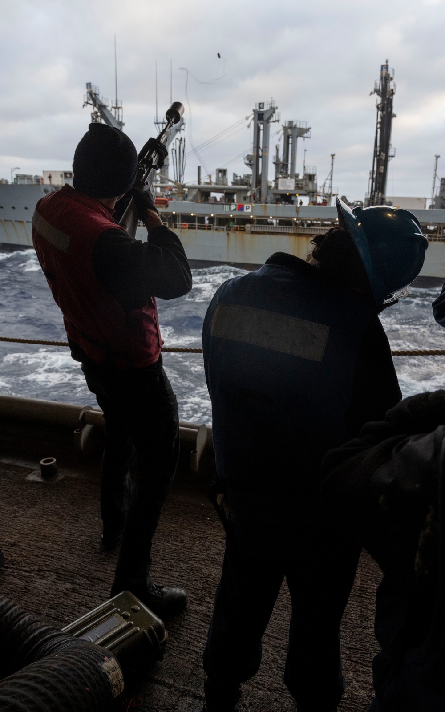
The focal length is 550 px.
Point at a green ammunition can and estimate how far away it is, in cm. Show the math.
Pixel: (124, 632)
Edge pixels: (82, 616), (164, 650)
Span in the image = √((164 − 82)² + (650 − 616)²) = 89 px
Actual span ≈ 29.8 cm
Depth = focal length × actual span / span in the image = 550 × 29.8 / 89 = 184.2 cm
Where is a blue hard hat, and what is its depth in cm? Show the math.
Pixel: (385, 245)
Edge pixels: (337, 198), (406, 286)
Span in the image = √((406 − 337)² + (286 − 198)²) = 112 px
Actual span ≈ 29.9 cm
Depth = focal length × actual span / span in the image = 550 × 29.9 / 112 = 146.8 cm
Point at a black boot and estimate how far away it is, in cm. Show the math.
Pixel: (156, 597)
Edge pixels: (112, 587), (185, 604)
Span in the image = √((185 − 112)² + (604 − 587)²) = 75 px
Actual span ≈ 28.9 cm
Depth = focal length × actual span / span in the image = 550 × 28.9 / 75 = 211.9 cm
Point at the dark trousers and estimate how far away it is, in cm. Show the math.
Pixel: (144, 447)
Edge pixels: (135, 370), (135, 588)
Span in the image = 588 − 370 = 218 px
Actual span ≈ 80.7 cm
Depth = focal length × actual span / span in the image = 550 × 80.7 / 218 = 203.6 cm
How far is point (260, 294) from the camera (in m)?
1.379
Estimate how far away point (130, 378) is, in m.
1.958
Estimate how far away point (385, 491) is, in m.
0.964
